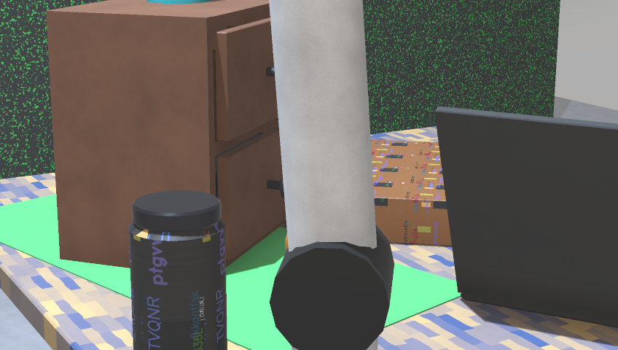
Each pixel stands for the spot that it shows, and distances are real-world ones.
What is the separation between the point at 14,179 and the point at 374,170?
50.0 cm

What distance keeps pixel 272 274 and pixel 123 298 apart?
153 millimetres

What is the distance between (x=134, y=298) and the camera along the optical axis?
2.723ft

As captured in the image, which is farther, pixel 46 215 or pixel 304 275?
pixel 46 215

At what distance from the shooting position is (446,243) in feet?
3.864

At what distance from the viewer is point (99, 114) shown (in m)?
1.075

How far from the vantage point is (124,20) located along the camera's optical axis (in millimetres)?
1041

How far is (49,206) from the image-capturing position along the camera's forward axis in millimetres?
1322

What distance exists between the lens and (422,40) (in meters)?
5.139

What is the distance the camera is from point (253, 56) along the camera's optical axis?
3.600 feet

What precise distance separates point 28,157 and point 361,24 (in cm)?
322.2

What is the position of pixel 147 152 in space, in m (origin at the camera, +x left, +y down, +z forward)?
(0.158, -0.023, 1.066)

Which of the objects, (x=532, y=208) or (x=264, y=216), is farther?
(x=264, y=216)

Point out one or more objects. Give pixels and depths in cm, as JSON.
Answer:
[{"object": "jar", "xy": [178, 272], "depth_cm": 80.6}]

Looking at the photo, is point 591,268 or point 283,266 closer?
point 283,266

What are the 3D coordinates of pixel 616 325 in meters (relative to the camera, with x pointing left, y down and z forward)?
(-0.271, 0.133, 0.957)

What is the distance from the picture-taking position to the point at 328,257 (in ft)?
2.299

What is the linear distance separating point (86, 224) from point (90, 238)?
0.049 ft
